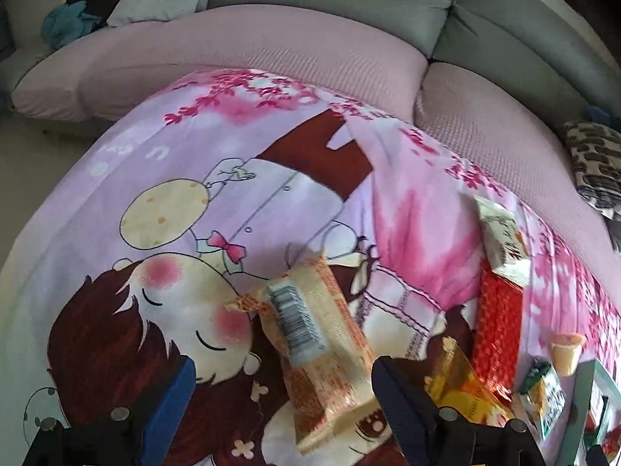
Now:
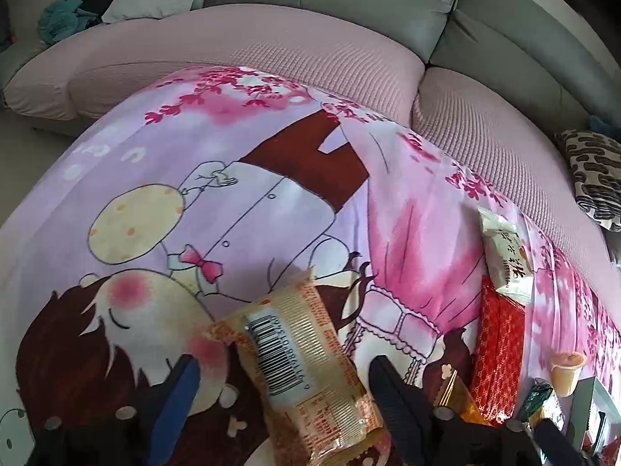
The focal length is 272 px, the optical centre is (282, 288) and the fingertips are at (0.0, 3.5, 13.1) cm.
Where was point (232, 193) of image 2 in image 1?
[252, 186]
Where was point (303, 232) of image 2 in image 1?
[315, 219]
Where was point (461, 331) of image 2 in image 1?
[460, 308]
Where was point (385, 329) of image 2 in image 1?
[391, 304]
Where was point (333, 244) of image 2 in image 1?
[342, 229]
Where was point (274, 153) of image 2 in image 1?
[287, 150]
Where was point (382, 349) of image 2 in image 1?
[388, 321]
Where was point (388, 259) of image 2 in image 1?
[392, 243]
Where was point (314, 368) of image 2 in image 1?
[328, 331]
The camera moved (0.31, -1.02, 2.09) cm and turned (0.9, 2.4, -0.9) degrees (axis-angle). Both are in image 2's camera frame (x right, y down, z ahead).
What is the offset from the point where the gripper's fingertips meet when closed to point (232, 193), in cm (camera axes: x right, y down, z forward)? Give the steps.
In image 1: (252, 186)
Lens distortion: small
Without the rotation = (252, 186) rotated by (-0.9, -2.4, 0.9) degrees = (242, 190)
Disparity in x = 242 − 232 = 10 px
Pixels from centre = 242 − 282 = -40 px
Depth = (focal length × move right − pixels from centre × move ahead) ÷ disparity = (272 × 0.31 − (-40) × 2.09) ÷ 10 = (84.32 − (-83.6)) ÷ 10 = 167.92 ÷ 10 = 16.8 cm
Right of the camera ≈ -3.2 cm
Down from the camera ≈ -6.2 cm
From the fingertips = (right, down, depth) − fingertips = (-3.2, -6.2, 16.8) − (0.0, 3.5, 13.1) = (-3.2, -9.7, 3.7) cm
Between the fingers? no
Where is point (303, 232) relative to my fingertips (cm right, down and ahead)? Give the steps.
In image 1: (315, 219)
Lens distortion: small
Without the rotation = (315, 219) rotated by (-0.9, -2.4, 0.9) degrees = (304, 224)
Disparity in y = 224 − 232 = -8 px, too small to triangulate
Estimated depth ≈ 16.0 cm
Right of the camera = (x − centre x) × depth ÷ focal length = (303 − 282) × 16.0 ÷ 272 = 1.2 cm
Down from the camera = (y − centre y) × depth ÷ focal length = (232 − 288) × 16.0 ÷ 272 = -3.3 cm
From the fingertips = (right, down, depth) − fingertips = (1.2, -3.3, 16.0) − (0.0, 3.5, 13.1) = (1.2, -6.8, 2.9) cm
Between the fingers? no
